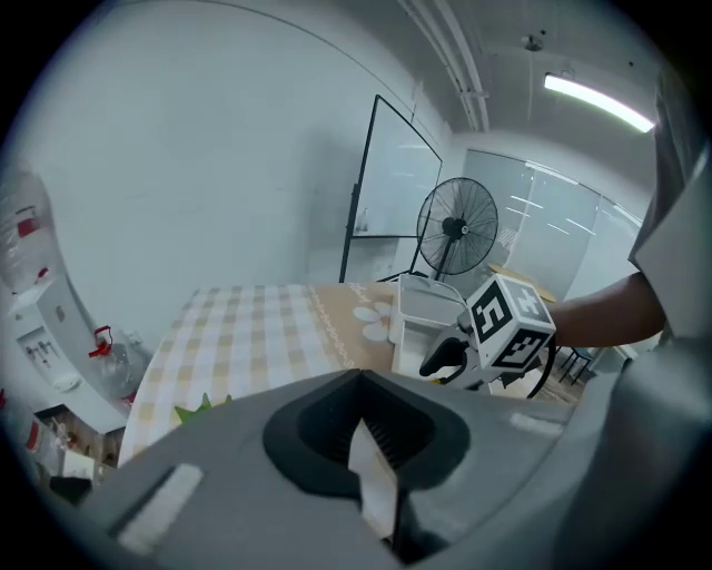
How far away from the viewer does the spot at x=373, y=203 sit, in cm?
~101.9 cm
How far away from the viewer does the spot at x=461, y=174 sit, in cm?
~206.0 cm
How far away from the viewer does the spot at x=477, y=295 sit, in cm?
~18.0 cm
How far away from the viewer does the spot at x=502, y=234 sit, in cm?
~190.9 cm
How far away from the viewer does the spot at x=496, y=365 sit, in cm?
~12.9 cm
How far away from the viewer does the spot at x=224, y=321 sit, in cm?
~33.4 cm
